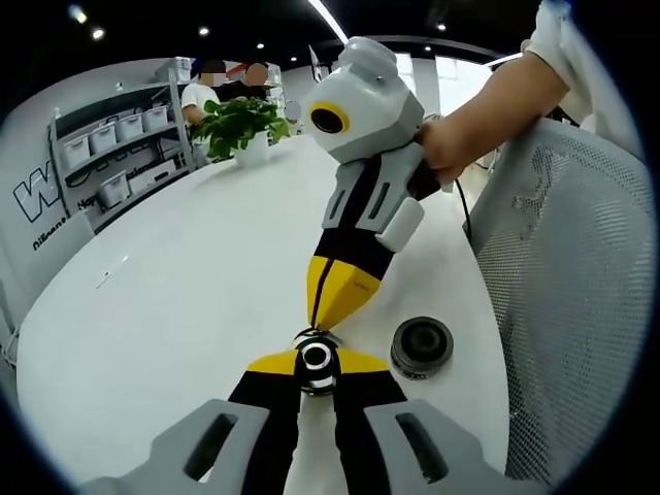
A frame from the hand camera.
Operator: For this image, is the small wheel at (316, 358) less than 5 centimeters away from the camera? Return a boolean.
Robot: false
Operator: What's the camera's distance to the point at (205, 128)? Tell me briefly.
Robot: Its depth is about 58.5 centimeters.
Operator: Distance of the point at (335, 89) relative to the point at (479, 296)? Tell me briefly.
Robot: Around 19.9 centimeters.
